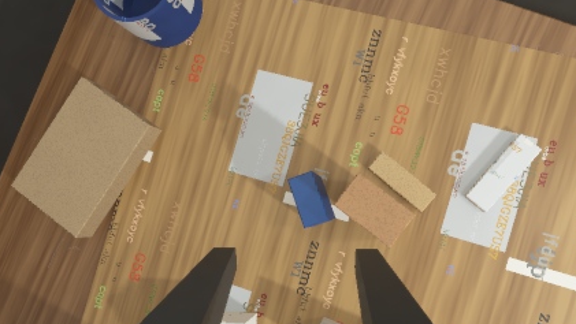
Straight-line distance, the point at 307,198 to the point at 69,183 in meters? 0.22
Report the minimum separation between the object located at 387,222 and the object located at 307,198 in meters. 0.01
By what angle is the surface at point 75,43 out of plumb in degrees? 90
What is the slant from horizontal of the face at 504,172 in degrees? 0
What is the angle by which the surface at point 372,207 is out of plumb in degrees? 90
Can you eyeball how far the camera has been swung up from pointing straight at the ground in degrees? 14
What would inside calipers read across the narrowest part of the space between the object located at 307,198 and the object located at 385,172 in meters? 0.04
